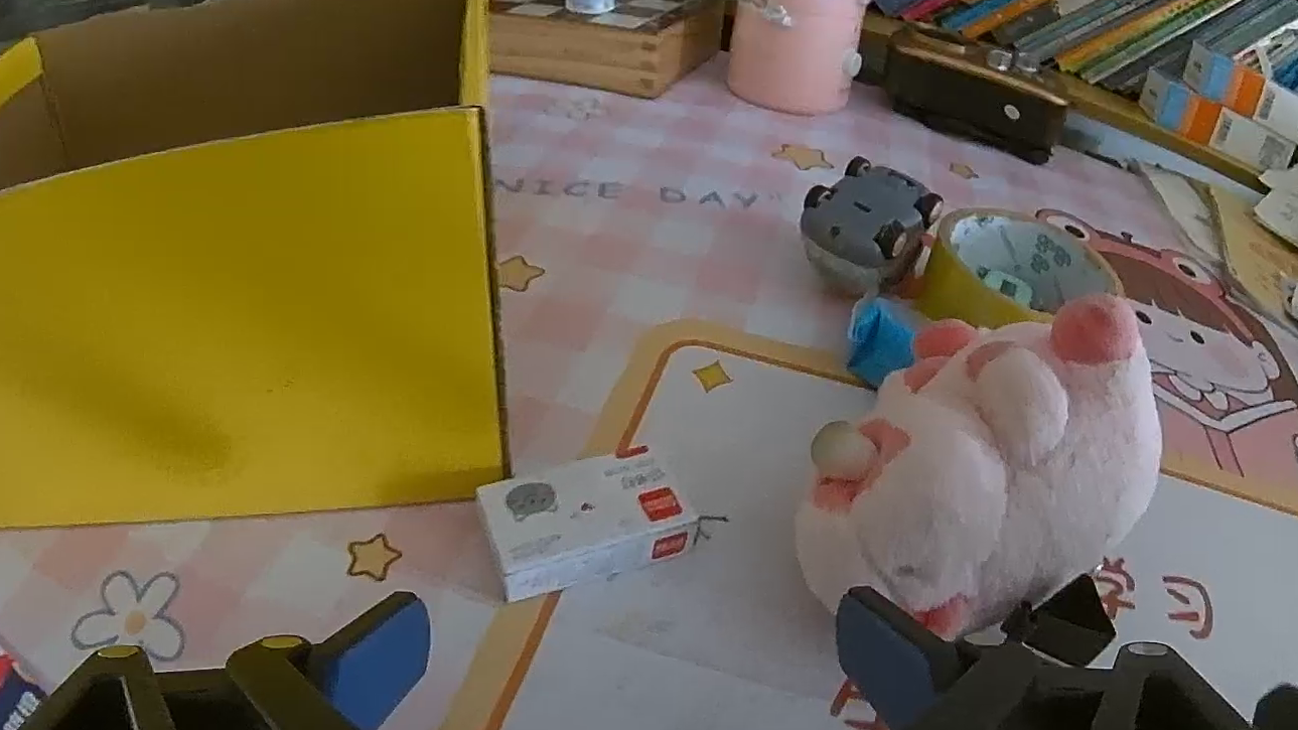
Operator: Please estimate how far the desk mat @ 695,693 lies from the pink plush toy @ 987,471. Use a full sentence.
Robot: The 3D distance between the desk mat @ 695,693 and the pink plush toy @ 987,471 comes to 3.5 in.
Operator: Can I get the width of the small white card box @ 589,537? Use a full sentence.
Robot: The true width of the small white card box @ 589,537 is 1.4 in.
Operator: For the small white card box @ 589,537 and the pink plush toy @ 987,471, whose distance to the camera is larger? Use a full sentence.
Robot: Comparing how far the small white card box @ 589,537 and the pink plush toy @ 987,471 are from the camera, the farther is the small white card box.
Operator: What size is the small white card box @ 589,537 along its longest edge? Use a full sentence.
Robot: The actual length of the small white card box @ 589,537 is close to 2.1 in.
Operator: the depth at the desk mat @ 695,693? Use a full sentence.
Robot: From the lens, the desk mat @ 695,693 is about 7.1 in away.
